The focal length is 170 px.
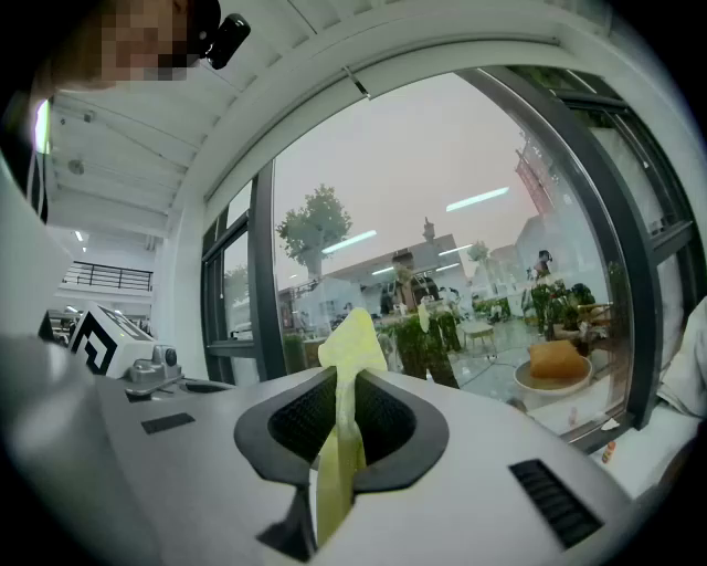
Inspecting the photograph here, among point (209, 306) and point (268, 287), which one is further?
point (209, 306)

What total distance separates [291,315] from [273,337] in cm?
15.7

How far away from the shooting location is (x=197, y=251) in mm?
1226

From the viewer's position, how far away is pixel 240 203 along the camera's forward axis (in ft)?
3.374

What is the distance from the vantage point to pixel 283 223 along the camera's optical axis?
0.970 metres

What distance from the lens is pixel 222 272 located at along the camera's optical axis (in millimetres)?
1103

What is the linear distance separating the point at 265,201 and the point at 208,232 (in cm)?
81.5

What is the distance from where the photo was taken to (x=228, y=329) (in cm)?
106.2

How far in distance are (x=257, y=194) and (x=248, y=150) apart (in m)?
0.560

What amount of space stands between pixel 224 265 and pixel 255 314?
26.65 inches

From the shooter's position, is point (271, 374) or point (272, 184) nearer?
point (271, 374)

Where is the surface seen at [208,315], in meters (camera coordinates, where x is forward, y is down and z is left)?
(1.146, 0.266, 1.204)

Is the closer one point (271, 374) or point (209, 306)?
point (271, 374)

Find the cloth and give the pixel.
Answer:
(348, 343)

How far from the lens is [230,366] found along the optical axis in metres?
1.122

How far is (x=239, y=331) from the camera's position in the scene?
0.987 m

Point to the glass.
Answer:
(442, 221)

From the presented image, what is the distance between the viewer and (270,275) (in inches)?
33.85

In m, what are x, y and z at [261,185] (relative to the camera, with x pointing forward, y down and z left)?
(0.930, -0.654, 0.591)
